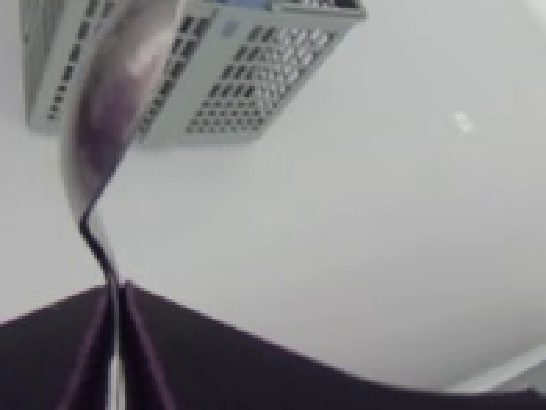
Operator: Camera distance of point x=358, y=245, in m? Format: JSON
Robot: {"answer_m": 0.394}
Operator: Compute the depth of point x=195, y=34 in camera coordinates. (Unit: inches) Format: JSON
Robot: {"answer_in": 10.7}
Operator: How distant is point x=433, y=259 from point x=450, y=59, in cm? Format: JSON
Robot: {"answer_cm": 22.2}
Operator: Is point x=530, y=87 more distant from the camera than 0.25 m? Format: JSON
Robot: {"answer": true}
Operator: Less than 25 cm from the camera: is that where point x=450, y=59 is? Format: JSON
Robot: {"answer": false}
